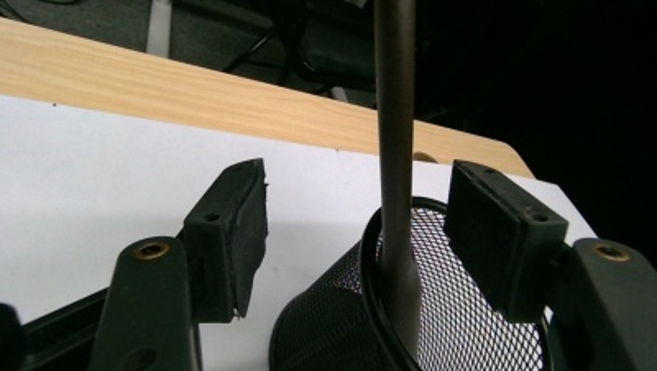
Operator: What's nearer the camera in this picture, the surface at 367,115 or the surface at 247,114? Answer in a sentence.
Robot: The nearer one is the surface at 247,114.
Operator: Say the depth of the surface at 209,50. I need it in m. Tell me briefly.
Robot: Approximately 1.38 meters.
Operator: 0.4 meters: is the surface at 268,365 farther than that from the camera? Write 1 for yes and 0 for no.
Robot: 0
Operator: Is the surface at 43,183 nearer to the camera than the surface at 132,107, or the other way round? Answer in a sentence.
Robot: It looks like the surface at 43,183 is nearer.
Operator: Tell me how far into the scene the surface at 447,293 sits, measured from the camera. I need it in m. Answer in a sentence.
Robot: The depth is 0.17 meters.
